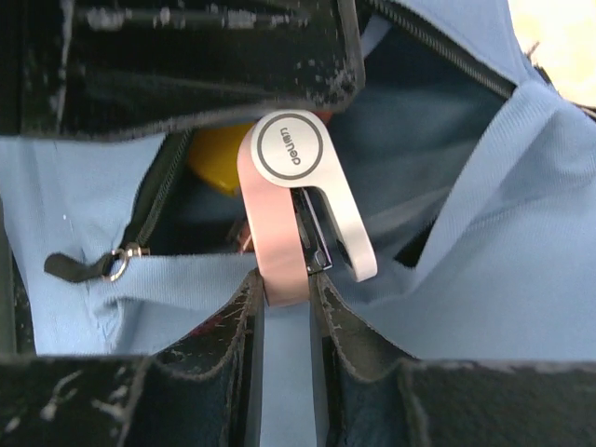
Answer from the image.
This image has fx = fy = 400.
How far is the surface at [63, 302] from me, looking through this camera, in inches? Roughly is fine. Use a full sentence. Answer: In this image, the depth of the surface at [63, 302] is roughly 7 inches.
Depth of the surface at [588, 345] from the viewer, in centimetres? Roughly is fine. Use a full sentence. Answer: The surface at [588, 345] has a depth from the camera of 16 centimetres.
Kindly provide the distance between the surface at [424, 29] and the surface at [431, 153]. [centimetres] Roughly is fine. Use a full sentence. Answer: A straight line from the surface at [424, 29] to the surface at [431, 153] would be 7 centimetres long.
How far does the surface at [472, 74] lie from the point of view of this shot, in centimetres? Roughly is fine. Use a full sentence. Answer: Relative to the camera, the surface at [472, 74] sits at a depth of 13 centimetres.
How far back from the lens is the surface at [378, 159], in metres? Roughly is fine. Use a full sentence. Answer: The z-distance from the camera to the surface at [378, 159] is 0.18 metres.
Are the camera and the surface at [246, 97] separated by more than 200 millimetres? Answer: no
